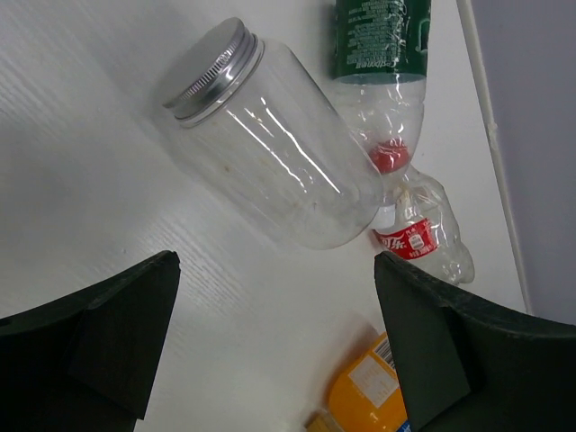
How do the silver lid seen at 209,70 and the surface at 71,339 compare, which is closer to the camera? Answer in a sentence.
The surface at 71,339 is nearer.
If you measured from the camera, would the surface at 115,346 or the surface at 50,83 be closer? Tell me briefly.
The surface at 115,346, by the look of it.
camera to the surface at 310,51 distance pls
Use m. Answer in a sentence.
That's 0.247m.
Am I right that the surface at 325,319 is closer to the camera than the surface at 72,382, or not? Reply YES or NO.
NO.
Checking: how far is the surface at 72,382 from the silver lid seen at 209,70? Use m. Tell me briefly.
roughly 0.116m
Give me the depth of the surface at 325,307. Use m. Answer in a sentence.
The camera is 0.304m from the surface at 325,307.
Estimate the distance that separates the surface at 50,83 and the surface at 71,339. Use m. Tell me briefly.
About 0.133m apart.
